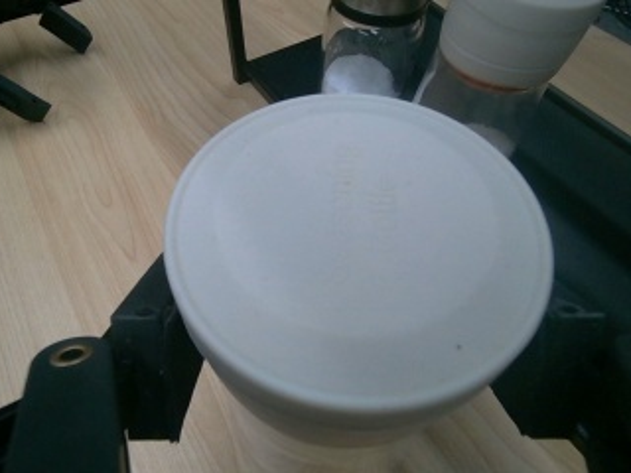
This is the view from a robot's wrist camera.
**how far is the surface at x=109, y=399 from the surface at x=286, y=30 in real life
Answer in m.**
0.418

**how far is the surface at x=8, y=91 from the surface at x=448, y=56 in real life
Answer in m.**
0.299

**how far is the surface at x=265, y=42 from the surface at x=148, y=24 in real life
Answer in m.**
0.118

